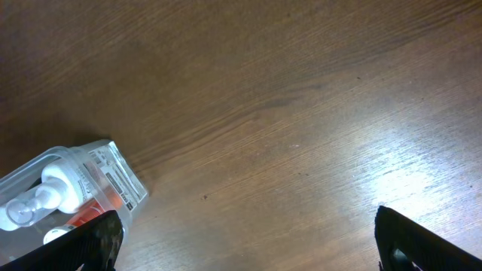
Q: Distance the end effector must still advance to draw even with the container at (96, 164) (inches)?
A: Approx. 6.9 inches
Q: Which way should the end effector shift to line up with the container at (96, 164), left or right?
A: Left
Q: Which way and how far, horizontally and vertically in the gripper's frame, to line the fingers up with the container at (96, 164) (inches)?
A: Left: 6.8 inches; down: 3.2 inches
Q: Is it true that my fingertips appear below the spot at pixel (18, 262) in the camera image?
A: No
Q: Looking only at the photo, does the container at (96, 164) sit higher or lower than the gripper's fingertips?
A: Higher
